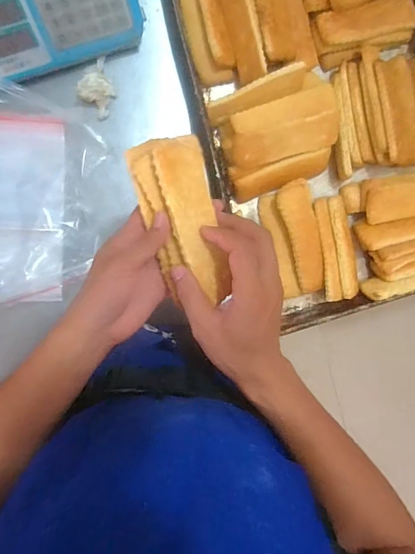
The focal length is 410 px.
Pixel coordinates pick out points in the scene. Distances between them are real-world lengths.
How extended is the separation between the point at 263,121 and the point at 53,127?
0.309 meters

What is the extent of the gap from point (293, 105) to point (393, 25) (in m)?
0.222

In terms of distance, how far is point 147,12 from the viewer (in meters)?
0.596

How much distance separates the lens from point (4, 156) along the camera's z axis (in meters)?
0.577

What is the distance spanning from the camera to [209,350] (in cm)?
37.7

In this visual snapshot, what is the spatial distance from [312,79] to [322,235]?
0.240 metres

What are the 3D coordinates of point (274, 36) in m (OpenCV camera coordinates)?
(0.098, -0.353, 0.566)

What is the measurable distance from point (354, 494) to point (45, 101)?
0.620 m

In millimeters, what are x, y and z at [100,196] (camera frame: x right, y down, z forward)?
(-160, -121, 603)

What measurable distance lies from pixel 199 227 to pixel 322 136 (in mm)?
314

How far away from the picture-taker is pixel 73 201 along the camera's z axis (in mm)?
597

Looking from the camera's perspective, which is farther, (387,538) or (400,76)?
(400,76)

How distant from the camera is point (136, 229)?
39.6cm

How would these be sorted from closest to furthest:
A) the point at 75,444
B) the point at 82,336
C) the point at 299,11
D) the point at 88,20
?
the point at 75,444 → the point at 82,336 → the point at 88,20 → the point at 299,11

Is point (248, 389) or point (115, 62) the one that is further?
point (115, 62)

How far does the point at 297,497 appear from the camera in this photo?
12.96 inches

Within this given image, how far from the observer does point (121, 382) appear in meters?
0.428

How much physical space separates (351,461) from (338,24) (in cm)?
59.4

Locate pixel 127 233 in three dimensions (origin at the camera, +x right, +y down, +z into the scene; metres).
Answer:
(-0.077, -0.043, 0.392)

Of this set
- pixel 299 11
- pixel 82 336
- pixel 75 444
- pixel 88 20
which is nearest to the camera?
pixel 75 444

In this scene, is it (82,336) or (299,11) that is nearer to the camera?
(82,336)

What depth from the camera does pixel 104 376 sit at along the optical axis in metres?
0.432

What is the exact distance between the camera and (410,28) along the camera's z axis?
616 mm
